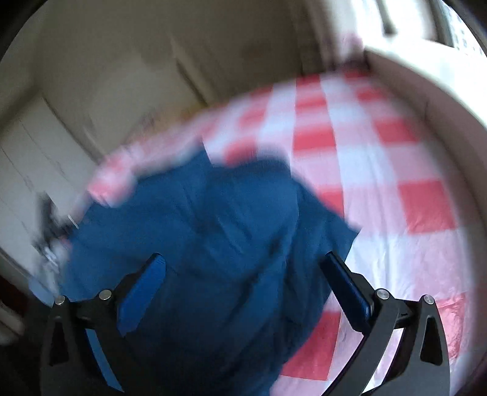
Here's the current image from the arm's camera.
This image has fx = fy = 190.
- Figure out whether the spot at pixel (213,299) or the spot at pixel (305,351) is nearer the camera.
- The spot at pixel (305,351).
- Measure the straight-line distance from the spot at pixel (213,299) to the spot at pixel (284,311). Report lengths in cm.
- Approx. 5.4 cm.
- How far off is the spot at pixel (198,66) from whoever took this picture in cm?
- Approx. 92.5 cm.
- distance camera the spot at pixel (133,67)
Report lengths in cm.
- Approx. 90.7 cm.
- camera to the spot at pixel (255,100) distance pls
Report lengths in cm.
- Approx. 38.4 cm.
